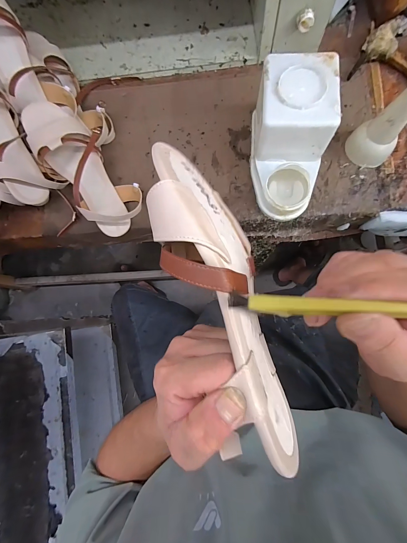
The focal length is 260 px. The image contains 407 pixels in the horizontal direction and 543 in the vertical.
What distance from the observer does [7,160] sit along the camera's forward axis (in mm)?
373

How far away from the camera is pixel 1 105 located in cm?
40.1

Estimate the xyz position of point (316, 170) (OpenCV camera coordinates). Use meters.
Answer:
(0.182, -0.162, 0.410)

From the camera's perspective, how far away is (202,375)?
150 millimetres

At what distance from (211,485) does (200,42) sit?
68.6 cm

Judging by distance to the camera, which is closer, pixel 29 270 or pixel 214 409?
pixel 214 409

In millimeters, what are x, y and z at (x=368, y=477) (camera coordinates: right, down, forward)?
(149, 186, 230)

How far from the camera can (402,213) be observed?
16.27 inches

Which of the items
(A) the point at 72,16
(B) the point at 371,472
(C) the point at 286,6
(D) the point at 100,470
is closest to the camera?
(B) the point at 371,472

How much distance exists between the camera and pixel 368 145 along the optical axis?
15.95 inches

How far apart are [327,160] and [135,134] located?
34.7 cm

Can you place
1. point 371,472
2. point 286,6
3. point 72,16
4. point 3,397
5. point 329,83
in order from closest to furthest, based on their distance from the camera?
1. point 371,472
2. point 329,83
3. point 286,6
4. point 72,16
5. point 3,397

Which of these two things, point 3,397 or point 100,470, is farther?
point 3,397

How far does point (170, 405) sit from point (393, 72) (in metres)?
0.632

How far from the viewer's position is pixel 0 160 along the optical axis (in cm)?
36.5

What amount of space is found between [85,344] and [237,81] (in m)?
0.915

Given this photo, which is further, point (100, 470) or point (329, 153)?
point (329, 153)

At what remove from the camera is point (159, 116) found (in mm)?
479

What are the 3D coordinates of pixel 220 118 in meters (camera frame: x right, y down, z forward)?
(0.031, -0.279, 0.466)

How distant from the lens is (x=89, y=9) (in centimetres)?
52.2

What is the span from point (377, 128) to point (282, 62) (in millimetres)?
169

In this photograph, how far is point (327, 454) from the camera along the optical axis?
264 millimetres
